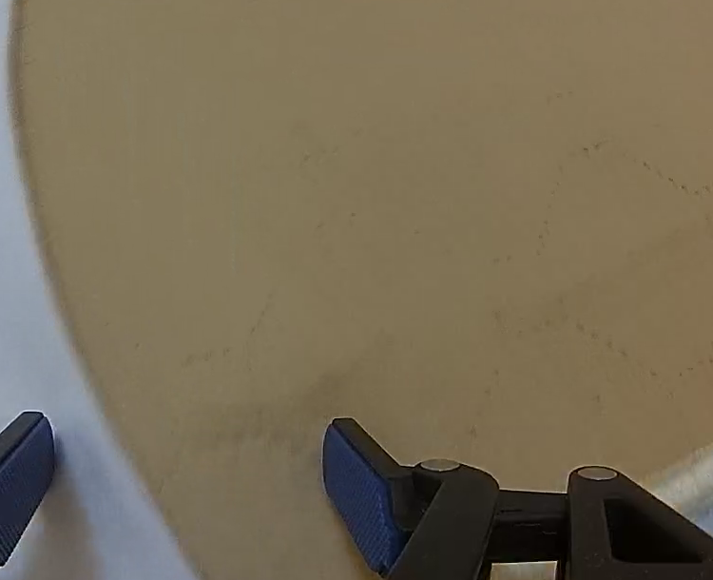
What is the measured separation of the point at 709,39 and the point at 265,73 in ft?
0.582

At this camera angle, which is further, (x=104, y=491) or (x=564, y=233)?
(x=564, y=233)

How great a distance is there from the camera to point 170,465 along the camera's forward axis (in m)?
0.157

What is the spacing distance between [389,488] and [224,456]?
6.7 cm

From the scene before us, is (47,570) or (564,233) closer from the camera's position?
(47,570)

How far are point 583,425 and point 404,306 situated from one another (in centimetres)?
5.5

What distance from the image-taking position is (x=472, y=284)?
0.186m

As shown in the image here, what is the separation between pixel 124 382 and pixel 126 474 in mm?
24

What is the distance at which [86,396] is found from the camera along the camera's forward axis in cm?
16.0

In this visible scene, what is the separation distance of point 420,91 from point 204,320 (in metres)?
0.101

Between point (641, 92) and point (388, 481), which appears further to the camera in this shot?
point (641, 92)

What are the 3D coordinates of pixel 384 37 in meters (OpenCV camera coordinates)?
(0.012, -0.084, 0.232)

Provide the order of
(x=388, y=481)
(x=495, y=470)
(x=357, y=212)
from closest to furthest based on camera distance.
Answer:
(x=388, y=481), (x=495, y=470), (x=357, y=212)

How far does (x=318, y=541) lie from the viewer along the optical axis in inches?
5.95

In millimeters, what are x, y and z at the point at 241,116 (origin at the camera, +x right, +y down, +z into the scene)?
(-34, -52, 210)

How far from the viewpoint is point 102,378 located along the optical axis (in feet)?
0.544

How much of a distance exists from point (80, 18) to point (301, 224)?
12.0cm

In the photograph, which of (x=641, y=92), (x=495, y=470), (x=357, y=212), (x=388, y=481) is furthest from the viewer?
(x=641, y=92)

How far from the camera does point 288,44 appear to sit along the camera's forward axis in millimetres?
228

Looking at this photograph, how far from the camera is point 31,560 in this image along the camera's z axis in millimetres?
141

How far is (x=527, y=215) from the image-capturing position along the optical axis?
199mm

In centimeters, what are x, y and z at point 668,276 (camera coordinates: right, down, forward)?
(9.1, -0.3, 19.2)

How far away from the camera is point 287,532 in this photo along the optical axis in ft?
0.496
